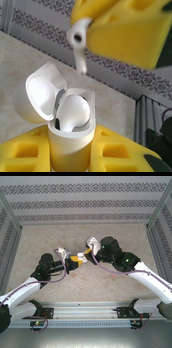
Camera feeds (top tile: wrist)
the seated earbud seen at (x=74, y=111) grip opening: 0.015 m
the seated earbud seen at (x=74, y=111) camera depth: 0.074 m
distance from camera to the white charging case seen at (x=71, y=143): 0.068 m
